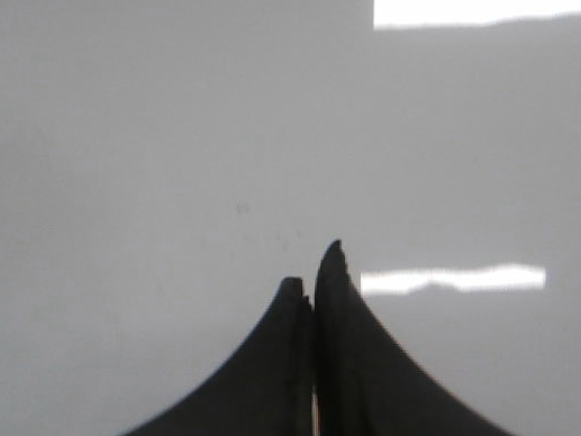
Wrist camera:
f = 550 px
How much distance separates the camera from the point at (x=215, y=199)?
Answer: Roughly 41.2 centimeters.
